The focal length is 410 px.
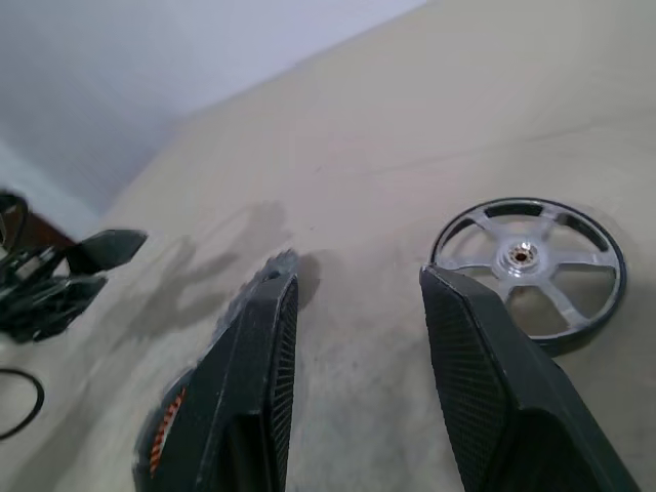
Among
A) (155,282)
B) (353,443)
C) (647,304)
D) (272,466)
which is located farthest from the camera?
(155,282)

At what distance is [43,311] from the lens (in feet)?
0.899

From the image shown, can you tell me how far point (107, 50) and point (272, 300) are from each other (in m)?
1.052

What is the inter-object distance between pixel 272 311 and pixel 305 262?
0.247 meters

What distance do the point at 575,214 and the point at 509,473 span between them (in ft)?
0.593

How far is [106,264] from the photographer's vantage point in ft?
1.050

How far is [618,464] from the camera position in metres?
0.054

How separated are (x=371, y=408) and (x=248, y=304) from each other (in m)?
0.161

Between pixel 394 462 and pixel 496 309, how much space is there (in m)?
0.147

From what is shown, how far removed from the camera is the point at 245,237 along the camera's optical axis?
411 mm

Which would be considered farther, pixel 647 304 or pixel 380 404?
pixel 380 404

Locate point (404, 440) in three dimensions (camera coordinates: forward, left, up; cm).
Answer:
(19.3, -3.9, -9.4)

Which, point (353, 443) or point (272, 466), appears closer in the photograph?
point (272, 466)

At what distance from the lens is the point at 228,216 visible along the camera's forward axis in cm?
46.1

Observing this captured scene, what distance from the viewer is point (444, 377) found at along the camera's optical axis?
84mm

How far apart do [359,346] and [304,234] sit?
0.136 meters

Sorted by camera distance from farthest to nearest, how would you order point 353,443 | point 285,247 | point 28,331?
1. point 285,247
2. point 28,331
3. point 353,443

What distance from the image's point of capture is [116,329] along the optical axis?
1.401ft

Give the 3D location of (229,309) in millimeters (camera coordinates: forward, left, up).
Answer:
(338, 79, -52)

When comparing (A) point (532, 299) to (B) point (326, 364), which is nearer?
(A) point (532, 299)

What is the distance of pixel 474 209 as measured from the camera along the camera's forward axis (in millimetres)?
251

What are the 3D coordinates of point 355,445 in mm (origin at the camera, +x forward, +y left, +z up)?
(205, -17, -102)

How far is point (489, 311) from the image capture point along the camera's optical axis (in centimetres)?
7.2
